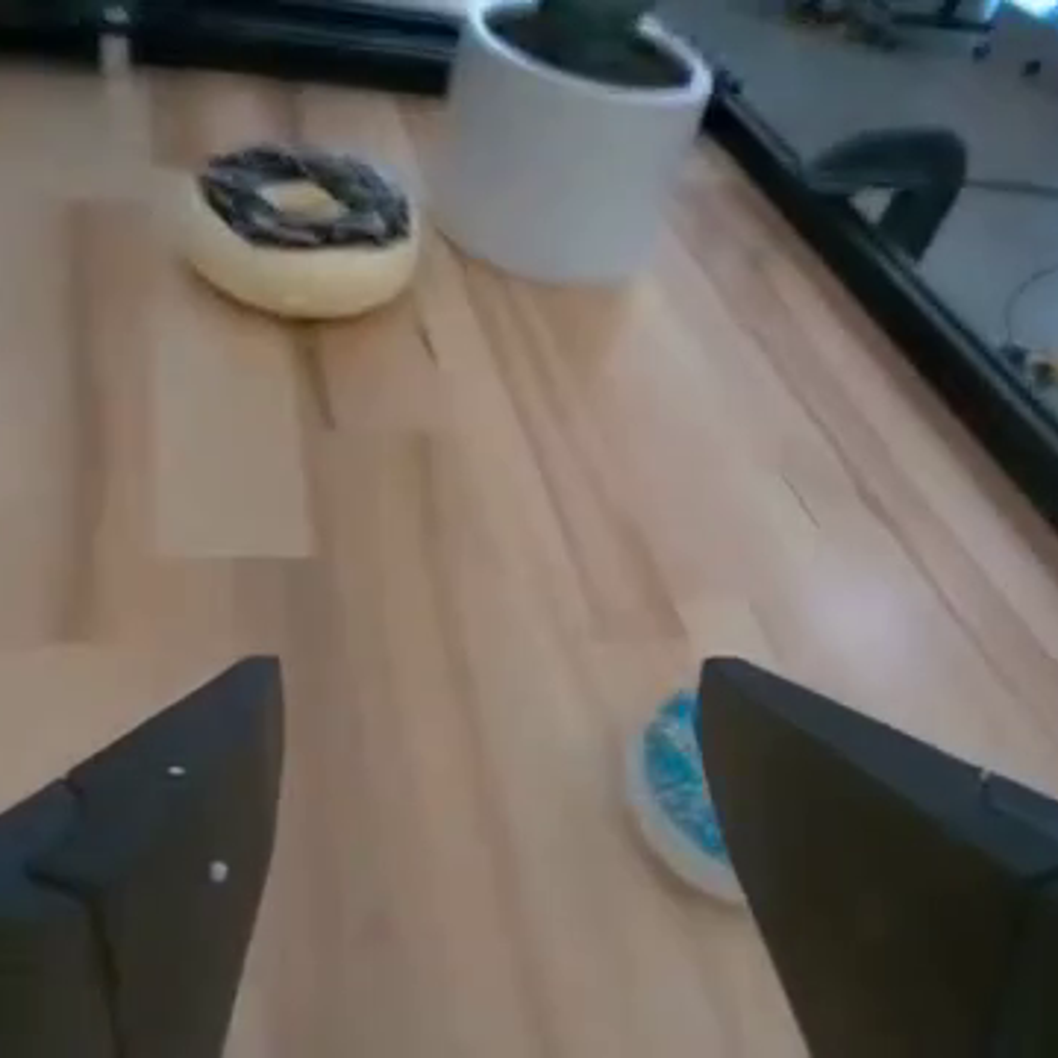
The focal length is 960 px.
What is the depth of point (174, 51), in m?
0.439
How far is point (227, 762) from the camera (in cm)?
8.1
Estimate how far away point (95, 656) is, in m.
0.217
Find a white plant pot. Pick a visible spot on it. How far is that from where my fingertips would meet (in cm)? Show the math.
Where the fingertips would meet: at (510, 697), depth ~ 10.9 cm
White plant pot: at (574, 133), depth ~ 33.1 cm
Forward = object depth - fingertip depth = 33.1 - 10.9 = 22.2 cm
Right of the fingertips ~ 4.4 cm
Down from the fingertips ~ -15.7 cm
Straight-line distance = sqrt(forward**2 + right**2 + down**2) = sqrt(22.2**2 + 4.4**2 + (-15.7)**2) = 27.5 cm
